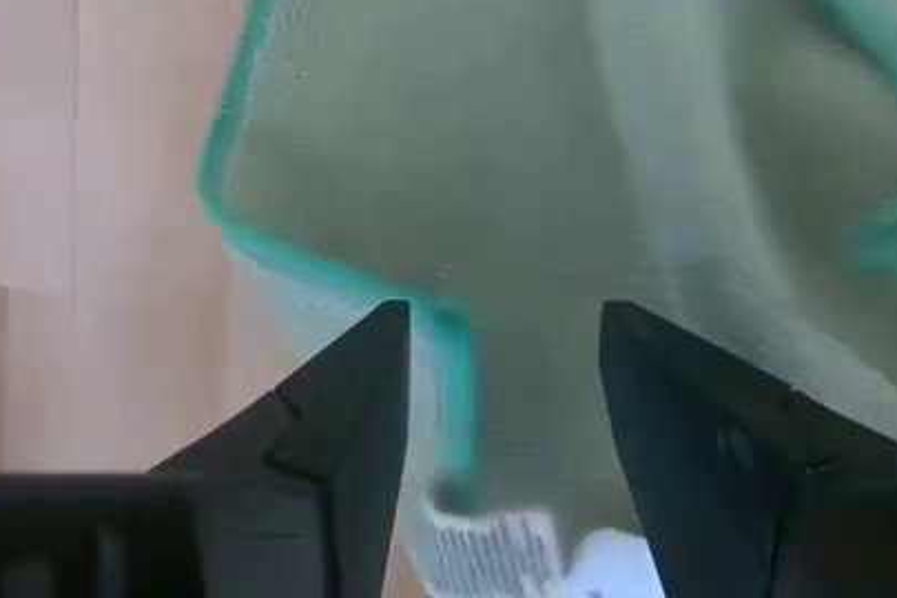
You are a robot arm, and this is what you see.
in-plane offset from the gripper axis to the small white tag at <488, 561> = 0.1 centimeters right, 8.1 centimeters down
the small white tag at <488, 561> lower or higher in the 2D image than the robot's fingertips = lower
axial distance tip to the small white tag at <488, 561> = 3.1 centimeters
